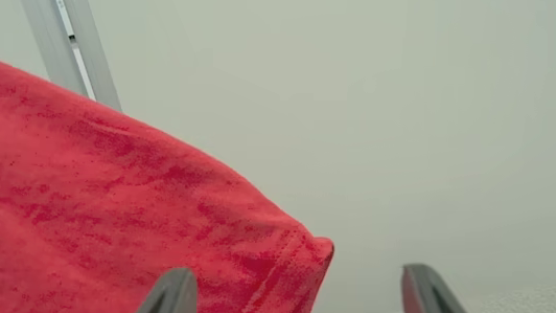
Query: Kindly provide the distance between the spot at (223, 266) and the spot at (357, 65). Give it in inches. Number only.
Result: 21
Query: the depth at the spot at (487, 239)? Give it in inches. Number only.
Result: 28
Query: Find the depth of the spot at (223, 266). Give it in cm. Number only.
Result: 21
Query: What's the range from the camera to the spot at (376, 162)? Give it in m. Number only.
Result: 0.71
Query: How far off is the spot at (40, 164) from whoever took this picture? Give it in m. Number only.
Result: 0.19
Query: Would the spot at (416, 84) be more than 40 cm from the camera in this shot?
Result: yes
